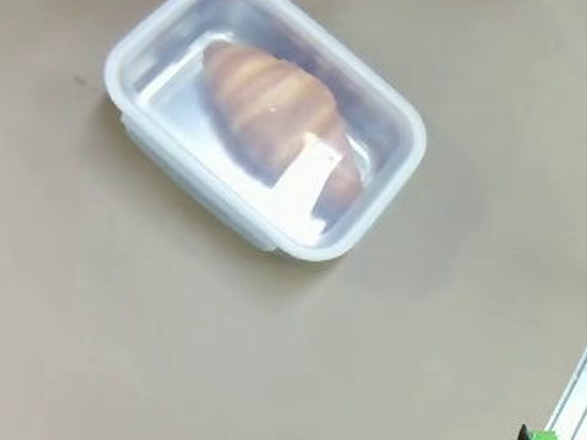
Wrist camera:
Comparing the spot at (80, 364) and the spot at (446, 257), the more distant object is the spot at (446, 257).
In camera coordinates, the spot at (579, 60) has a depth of 21.8 inches.
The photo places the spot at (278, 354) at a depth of 16.4 inches.
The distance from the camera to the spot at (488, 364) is 17.7 inches.
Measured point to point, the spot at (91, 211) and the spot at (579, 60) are 17.7 inches apart.
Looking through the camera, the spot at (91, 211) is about 16.3 inches away.
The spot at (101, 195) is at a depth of 16.5 inches.
